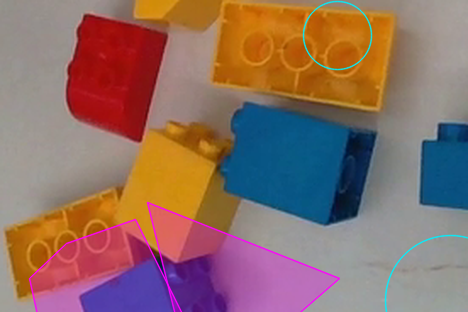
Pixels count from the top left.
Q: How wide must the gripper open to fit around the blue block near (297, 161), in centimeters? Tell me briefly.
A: roughly 3.2 cm
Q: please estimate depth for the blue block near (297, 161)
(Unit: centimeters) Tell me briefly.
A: 21.4 cm, roughly.
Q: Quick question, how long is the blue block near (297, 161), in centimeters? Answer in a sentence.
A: That's around 4.8 cm.
